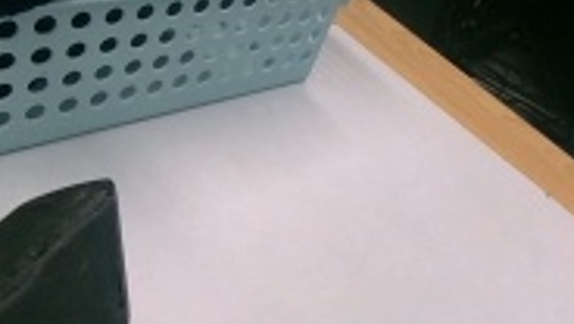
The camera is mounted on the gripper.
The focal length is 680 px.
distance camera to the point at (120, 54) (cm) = 31
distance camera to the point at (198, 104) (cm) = 38
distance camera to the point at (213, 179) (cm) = 34
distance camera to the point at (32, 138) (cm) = 32
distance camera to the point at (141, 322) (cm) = 27
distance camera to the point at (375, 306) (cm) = 31
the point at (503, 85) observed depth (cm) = 191
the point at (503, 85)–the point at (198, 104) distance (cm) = 169
